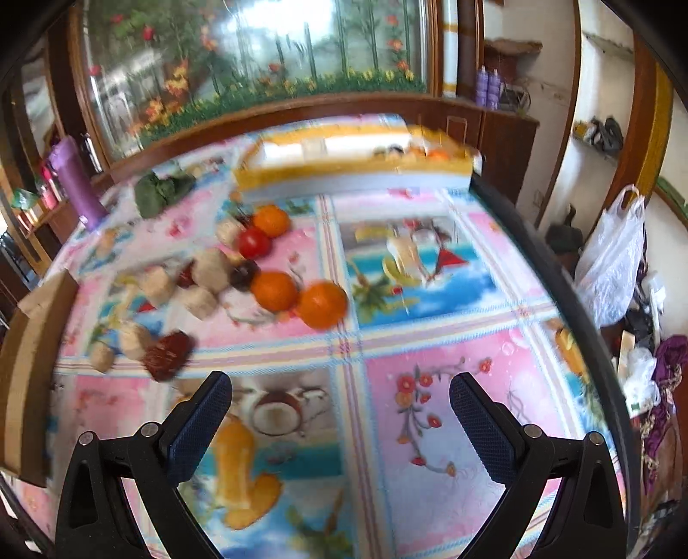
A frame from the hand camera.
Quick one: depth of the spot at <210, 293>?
18.6 cm

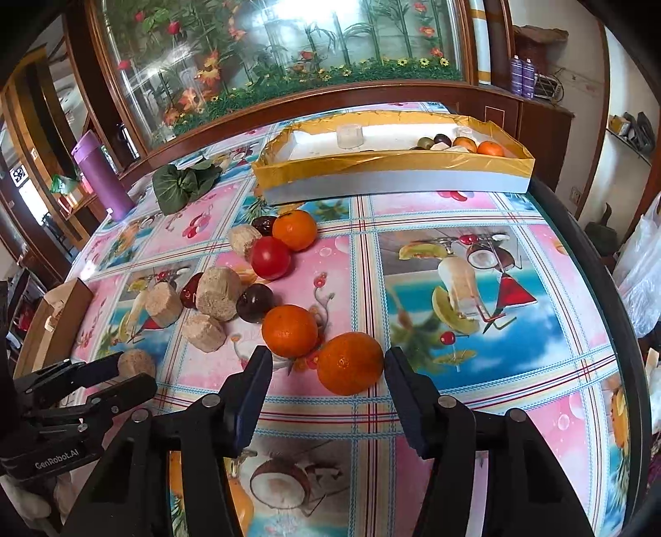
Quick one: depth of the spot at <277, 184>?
22.5 cm

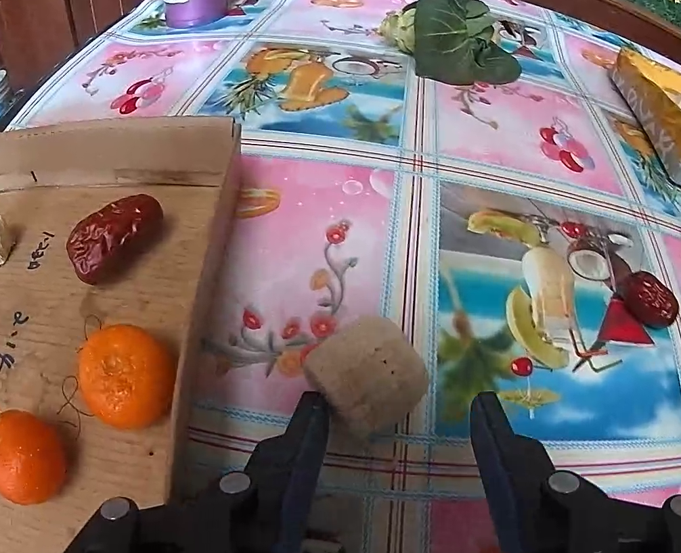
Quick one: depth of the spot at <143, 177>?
18.0 cm

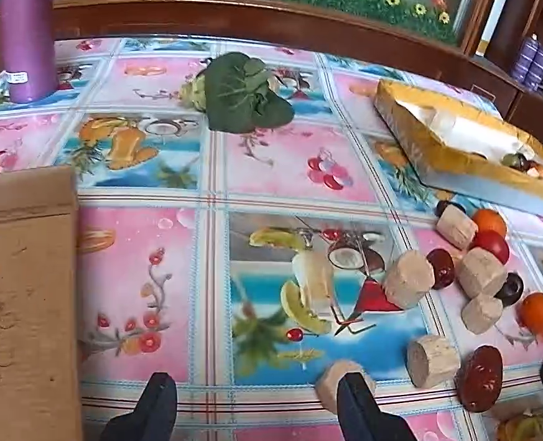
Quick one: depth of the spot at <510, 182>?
33.3 cm

